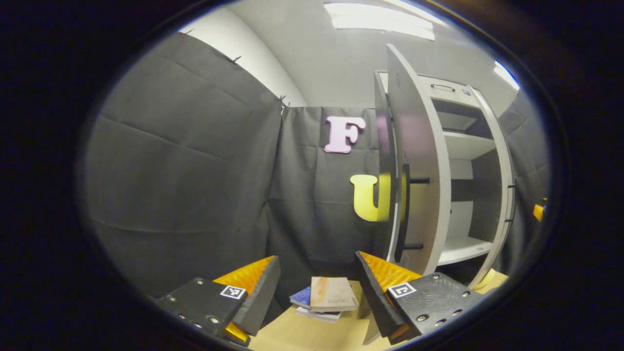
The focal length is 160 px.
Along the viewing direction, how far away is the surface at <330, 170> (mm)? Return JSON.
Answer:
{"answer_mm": 1072}
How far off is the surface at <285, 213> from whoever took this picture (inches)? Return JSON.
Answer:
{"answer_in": 39.7}
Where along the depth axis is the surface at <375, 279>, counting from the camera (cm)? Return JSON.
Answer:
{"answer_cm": 8.5}
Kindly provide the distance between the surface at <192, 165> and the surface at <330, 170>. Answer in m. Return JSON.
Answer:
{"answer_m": 0.840}
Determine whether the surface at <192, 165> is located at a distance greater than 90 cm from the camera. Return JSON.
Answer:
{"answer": false}
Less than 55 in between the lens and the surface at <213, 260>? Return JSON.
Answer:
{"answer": true}
